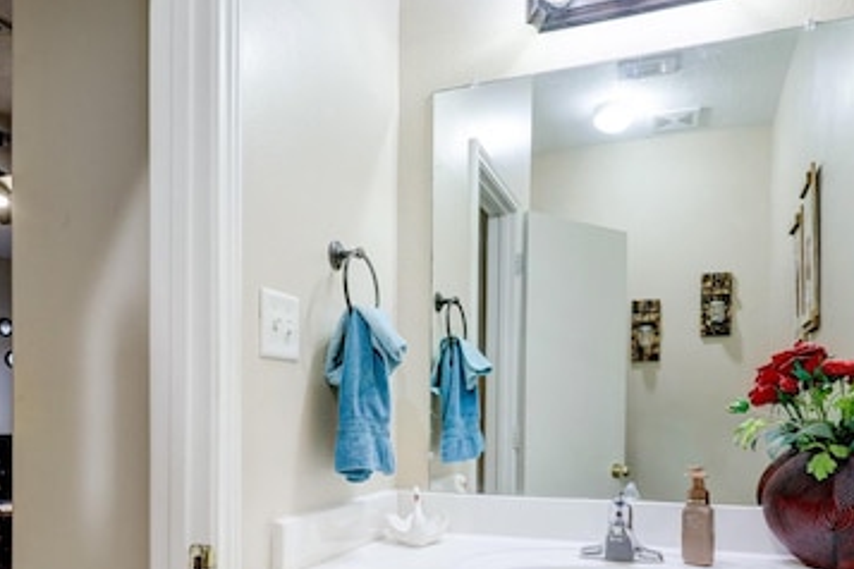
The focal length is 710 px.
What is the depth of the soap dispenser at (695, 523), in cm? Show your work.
Endpoints: (698, 467), (698, 567)
Actual span ≈ 20.9 cm
Span in pixels = 567 - 467 = 100 px
Distance from the camera = focal length * actual span / span in pixels = 710 * 20.9 / 100 = 148.4 cm
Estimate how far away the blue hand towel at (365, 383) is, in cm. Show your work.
Endpoints: (370, 307), (353, 483)
Actual span ≈ 37.2 cm
Span in pixels = sqrt((370 - 353)^2 + (483 - 307)^2) = 177 px
Distance from the camera = focal length * actual span / span in pixels = 710 * 37.2 / 177 = 149.2 cm
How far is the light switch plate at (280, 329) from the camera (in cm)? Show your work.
Endpoints: (280, 291), (279, 360)
Actual span ≈ 13.1 cm
Span in pixels = sqrt((280 - 279)^2 + (360 - 291)^2) = 69 px
Distance from the camera = focal length * actual span / span in pixels = 710 * 13.1 / 69 = 134.8 cm
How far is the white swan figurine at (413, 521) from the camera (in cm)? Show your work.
Endpoints: (384, 537), (424, 500)
Actual span ≈ 12.8 cm
Span in pixels = sqrt((424 - 384)^2 + (537 - 500)^2) = 54 px
Distance from the camera = focal length * actual span / span in pixels = 710 * 12.8 / 54 = 168.3 cm
